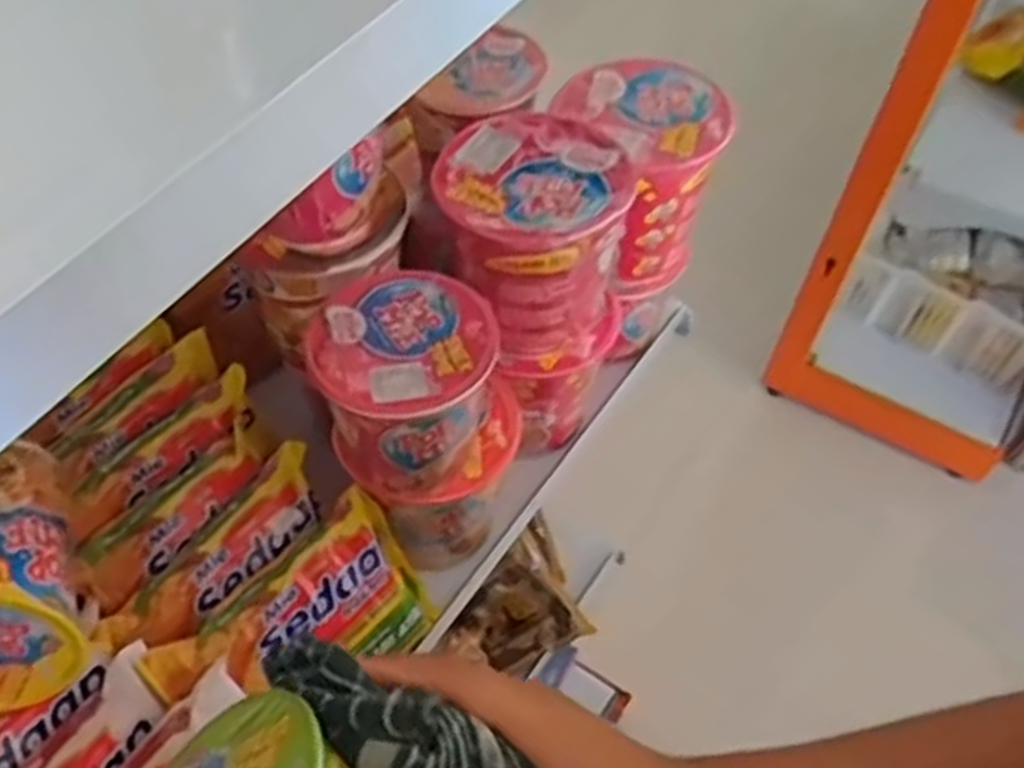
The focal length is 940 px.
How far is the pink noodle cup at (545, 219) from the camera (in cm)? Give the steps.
Edge pixels: (533, 110), (533, 354)
Actual size ~ 13.9 cm
Size in the image = 354 - 110 = 244 px
Distance from the camera = focal length * actual size / size in the image = 940 * 13.9 / 244 = 53.5 cm
